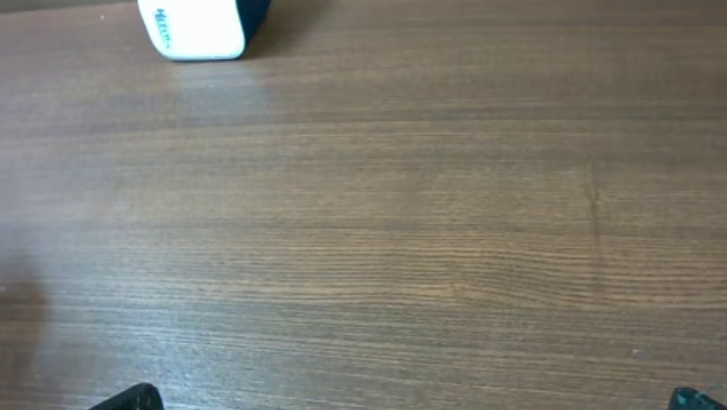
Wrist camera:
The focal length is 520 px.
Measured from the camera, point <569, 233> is 27.3 cm away.
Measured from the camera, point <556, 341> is 23.2 cm away.
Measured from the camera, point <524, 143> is 32.8 cm away.
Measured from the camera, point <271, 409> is 23.9 cm away.
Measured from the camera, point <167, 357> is 27.0 cm away.
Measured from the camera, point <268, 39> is 48.7 cm away.
